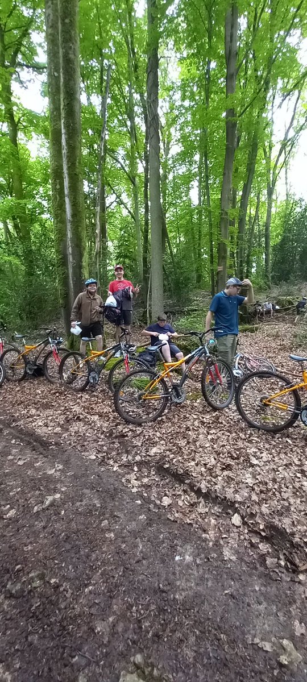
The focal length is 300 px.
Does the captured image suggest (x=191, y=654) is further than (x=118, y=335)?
No

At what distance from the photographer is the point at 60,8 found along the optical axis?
19.9 ft

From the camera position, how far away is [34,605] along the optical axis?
209 cm

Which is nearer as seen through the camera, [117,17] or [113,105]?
[117,17]

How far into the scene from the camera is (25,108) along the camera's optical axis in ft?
35.3

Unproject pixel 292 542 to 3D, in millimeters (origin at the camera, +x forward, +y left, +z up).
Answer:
(2555, -1173, -1701)

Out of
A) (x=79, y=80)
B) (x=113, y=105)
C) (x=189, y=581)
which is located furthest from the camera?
(x=113, y=105)

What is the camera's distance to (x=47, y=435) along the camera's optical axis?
4.43 meters

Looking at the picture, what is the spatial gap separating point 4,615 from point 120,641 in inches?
31.7

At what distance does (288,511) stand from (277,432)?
1395mm

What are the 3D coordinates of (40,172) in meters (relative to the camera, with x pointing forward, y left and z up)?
(11.78, 4.39, 6.56)

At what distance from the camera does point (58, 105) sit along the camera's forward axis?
23.7ft

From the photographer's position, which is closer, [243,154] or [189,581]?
[189,581]

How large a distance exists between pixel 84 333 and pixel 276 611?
5.34 m

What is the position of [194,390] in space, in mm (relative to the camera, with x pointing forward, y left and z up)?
(5727, -769, -930)

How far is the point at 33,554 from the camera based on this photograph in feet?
8.20

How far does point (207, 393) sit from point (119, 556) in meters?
2.88

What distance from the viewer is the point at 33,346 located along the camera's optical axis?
659 cm

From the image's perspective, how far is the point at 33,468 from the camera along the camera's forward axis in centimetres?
367

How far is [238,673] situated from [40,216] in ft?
41.7

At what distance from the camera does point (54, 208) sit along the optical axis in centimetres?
760

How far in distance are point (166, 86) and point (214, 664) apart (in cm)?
1664

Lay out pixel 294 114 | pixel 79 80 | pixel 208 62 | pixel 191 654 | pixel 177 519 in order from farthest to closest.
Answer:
pixel 294 114, pixel 208 62, pixel 79 80, pixel 177 519, pixel 191 654
